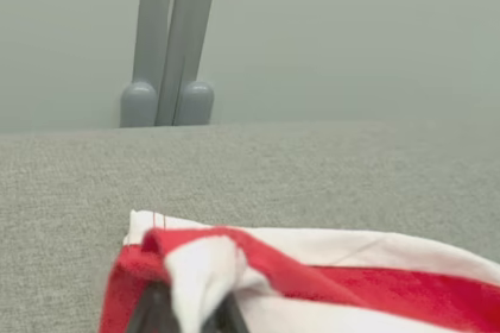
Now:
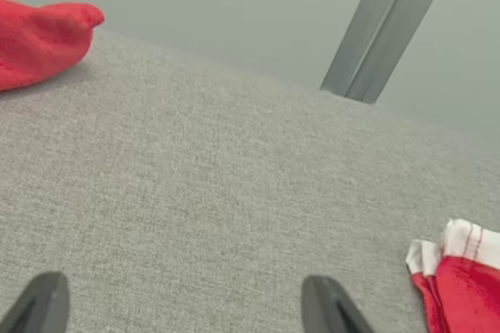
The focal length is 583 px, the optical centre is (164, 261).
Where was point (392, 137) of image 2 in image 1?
[221, 189]
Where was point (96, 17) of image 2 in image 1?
out of view
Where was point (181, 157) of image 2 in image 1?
out of view
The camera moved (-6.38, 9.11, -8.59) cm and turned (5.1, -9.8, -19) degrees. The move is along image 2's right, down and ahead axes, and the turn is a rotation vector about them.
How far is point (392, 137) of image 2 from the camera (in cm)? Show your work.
Same point in image 1: (221, 189)
Lens distortion: small
Without the rotation = (221, 189) rotated by (-5.1, 9.8, 19) degrees = (335, 279)
Disparity in y = 279 - 137 = 142 px
Pixels from centre = 279 - 261 = 18 px
Depth = (focal length × move down - pixels from centre × move ahead) / disparity = (583 × 9.11 - 18 × (-8.59)) / 142 = (5311.13 - (-154.62)) / 142 = 5465.75 / 142 = 38.5 cm
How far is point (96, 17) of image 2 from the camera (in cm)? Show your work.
Same point in image 1: out of view, so can't triangulate
Depth ≈ 30.6 cm
